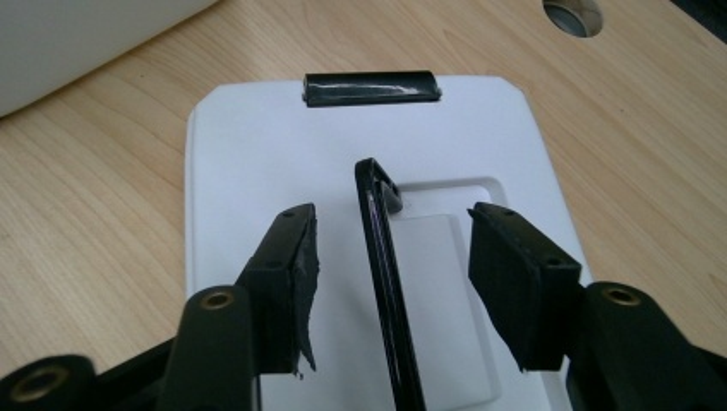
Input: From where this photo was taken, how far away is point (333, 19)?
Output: Roughly 230 millimeters
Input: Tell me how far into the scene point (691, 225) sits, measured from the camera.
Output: Roughly 225 millimeters
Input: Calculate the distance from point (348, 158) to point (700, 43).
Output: Roughly 296 millimeters
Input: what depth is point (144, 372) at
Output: Roughly 64 millimeters
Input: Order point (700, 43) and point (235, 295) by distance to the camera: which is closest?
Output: Point (235, 295)
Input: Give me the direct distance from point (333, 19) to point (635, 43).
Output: Roughly 221 millimeters
